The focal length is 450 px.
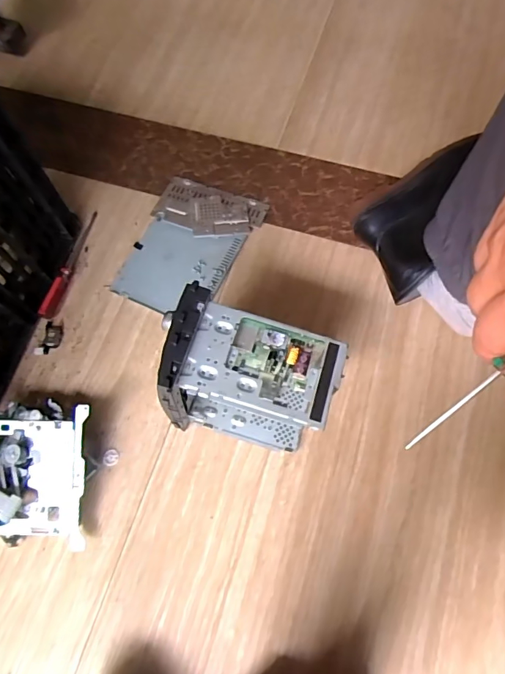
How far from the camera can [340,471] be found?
594 mm

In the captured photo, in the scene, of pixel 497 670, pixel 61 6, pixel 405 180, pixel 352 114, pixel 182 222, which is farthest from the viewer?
pixel 61 6

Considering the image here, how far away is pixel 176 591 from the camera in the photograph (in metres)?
0.553

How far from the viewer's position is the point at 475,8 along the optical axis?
35.95 inches

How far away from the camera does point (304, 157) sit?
77.9 centimetres

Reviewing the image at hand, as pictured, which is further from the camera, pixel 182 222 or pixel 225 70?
pixel 225 70

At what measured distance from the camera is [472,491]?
0.579 m

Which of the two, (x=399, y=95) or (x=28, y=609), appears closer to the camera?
(x=28, y=609)

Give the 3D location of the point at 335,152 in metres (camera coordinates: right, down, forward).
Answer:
(0.144, -0.321, 0.778)

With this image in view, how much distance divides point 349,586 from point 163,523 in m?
0.245

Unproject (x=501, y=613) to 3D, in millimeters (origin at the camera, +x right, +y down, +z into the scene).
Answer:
(298, 331, 535)

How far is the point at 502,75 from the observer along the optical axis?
2.725 ft

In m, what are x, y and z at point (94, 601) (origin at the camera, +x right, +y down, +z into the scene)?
(-0.198, 0.331, 0.558)

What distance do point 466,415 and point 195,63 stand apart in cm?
81.6

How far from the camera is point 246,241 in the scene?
2.344 feet

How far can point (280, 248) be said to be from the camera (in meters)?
0.715

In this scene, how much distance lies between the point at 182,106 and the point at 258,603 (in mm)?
817

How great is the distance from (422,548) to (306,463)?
173 millimetres

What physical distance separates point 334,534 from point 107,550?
0.952ft

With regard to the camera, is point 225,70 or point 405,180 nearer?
point 405,180

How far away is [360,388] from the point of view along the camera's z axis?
630mm

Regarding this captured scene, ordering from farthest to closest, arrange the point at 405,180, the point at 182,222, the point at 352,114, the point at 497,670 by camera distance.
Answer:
the point at 352,114
the point at 182,222
the point at 405,180
the point at 497,670

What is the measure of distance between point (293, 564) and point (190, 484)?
165mm
